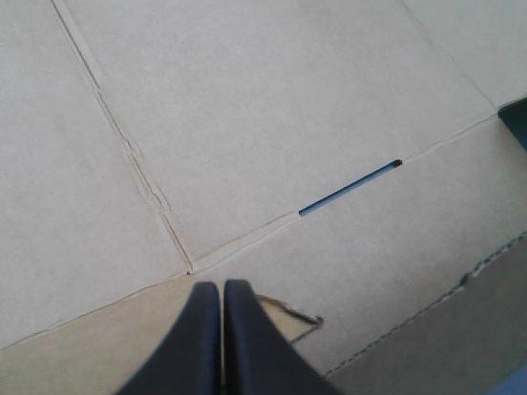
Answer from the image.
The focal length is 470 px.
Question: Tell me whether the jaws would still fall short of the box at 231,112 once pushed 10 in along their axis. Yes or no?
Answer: no

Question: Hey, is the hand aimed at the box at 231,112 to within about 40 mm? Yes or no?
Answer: yes

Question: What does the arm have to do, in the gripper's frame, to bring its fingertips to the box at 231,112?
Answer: right 0.3 in, up 0.9 in, forward 5.8 in

